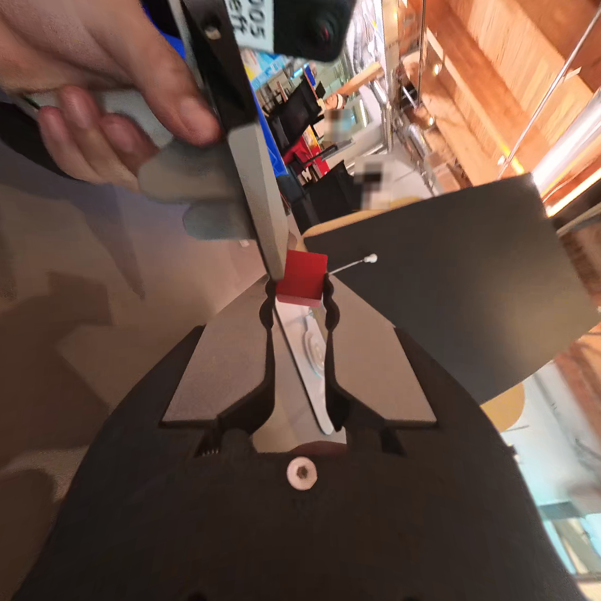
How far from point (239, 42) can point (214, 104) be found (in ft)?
0.331

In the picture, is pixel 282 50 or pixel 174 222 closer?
pixel 282 50

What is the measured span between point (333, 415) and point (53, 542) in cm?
6.3

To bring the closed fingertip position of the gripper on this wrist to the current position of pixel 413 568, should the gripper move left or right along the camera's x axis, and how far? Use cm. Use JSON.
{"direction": "right", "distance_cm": 1.8}

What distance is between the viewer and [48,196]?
0.159 meters

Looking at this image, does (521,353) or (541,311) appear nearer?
(521,353)

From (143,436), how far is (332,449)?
152 millimetres

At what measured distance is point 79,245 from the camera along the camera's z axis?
0.535 ft

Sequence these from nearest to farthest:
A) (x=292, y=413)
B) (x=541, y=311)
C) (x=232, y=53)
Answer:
(x=232, y=53), (x=292, y=413), (x=541, y=311)

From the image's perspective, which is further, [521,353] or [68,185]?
[521,353]

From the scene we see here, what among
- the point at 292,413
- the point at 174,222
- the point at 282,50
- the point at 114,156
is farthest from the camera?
the point at 292,413

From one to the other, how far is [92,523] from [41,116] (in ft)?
0.566

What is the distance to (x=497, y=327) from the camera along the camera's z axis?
35.8 centimetres

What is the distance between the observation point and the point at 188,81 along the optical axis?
0.341 feet

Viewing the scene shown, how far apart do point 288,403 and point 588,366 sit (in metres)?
6.729

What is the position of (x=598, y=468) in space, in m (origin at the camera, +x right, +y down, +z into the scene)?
(5.687, 3.216, 4.820)

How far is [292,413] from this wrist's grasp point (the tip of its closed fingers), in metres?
0.221

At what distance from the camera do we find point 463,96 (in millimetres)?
4518

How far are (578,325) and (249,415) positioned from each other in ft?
1.850

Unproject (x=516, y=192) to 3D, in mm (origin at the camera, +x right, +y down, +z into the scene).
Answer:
(362, -182, 424)

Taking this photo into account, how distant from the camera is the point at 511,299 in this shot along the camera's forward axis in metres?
0.375

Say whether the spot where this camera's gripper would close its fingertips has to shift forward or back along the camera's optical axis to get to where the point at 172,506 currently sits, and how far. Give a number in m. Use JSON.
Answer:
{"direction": "back", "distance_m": 0.108}

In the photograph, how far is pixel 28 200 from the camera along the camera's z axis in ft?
0.485

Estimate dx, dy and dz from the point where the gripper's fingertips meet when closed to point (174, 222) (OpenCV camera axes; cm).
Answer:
(-12.8, -6.5, 10.5)

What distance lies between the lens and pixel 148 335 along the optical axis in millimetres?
181

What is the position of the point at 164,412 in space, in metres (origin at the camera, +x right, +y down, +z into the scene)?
(-0.035, 0.029, 0.064)

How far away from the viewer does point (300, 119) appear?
87.92 inches
